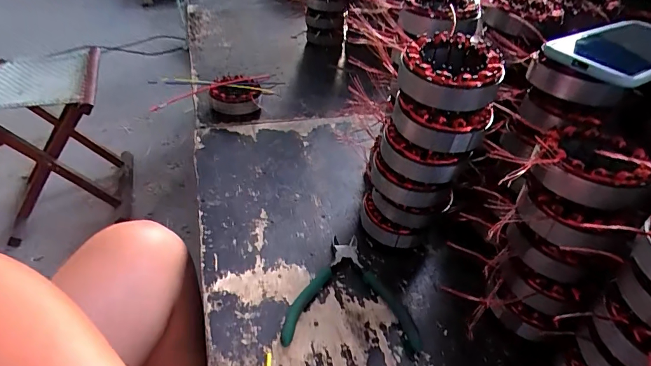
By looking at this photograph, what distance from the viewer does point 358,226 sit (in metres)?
0.494

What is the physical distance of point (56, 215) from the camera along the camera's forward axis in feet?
4.129

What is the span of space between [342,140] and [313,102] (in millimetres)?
121

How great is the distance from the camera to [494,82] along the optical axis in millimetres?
330

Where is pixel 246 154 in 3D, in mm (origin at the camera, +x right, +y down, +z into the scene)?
(-117, -43, 603)

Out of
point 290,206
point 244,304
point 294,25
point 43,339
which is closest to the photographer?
point 43,339

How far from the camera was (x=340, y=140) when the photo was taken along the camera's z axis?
625mm

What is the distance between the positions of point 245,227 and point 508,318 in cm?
30.2

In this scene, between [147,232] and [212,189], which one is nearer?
[147,232]

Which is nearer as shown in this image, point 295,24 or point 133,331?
point 133,331

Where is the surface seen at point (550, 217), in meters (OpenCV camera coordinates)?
(0.181, 0.028, 0.323)

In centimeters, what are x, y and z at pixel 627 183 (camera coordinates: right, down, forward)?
(22.5, 0.0, 30.1)

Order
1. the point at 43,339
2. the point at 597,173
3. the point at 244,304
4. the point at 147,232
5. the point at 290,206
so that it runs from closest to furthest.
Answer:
the point at 43,339, the point at 597,173, the point at 244,304, the point at 147,232, the point at 290,206

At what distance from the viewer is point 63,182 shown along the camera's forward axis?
117.8cm

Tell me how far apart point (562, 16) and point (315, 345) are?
1.533 feet

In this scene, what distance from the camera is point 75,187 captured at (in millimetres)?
1200

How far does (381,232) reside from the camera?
0.466 m

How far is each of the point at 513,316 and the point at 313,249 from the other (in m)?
0.220

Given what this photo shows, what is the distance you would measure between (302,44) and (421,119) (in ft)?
2.509

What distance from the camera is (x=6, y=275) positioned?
0.925 feet

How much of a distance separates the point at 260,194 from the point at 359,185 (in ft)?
0.445

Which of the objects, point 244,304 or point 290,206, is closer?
point 244,304

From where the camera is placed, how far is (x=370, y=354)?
14.78 inches
